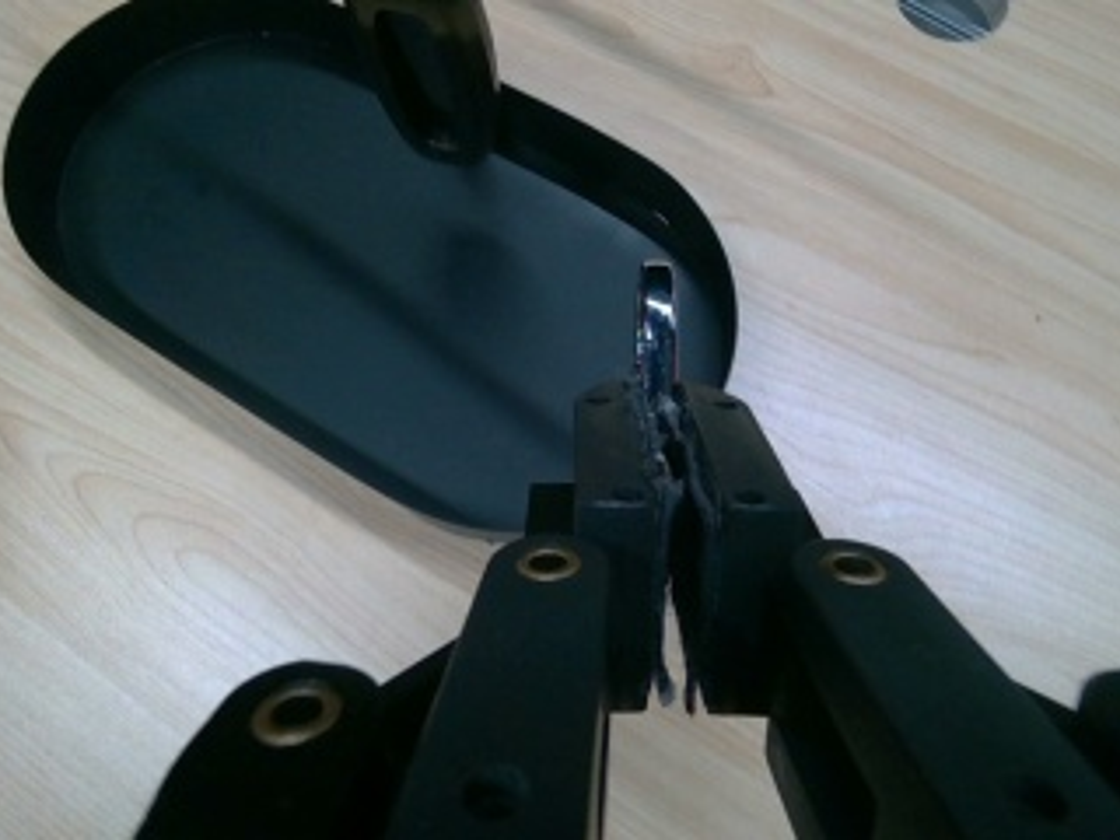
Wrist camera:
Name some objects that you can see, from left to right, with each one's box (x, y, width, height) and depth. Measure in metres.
- black plastic object: [4, 0, 731, 532], 0.308 m
- round metal object: [252, 679, 91, 70], 0.075 m
- round metal object: [518, 546, 63, 38], 0.094 m
- round metal object: [822, 550, 67, 38], 0.092 m

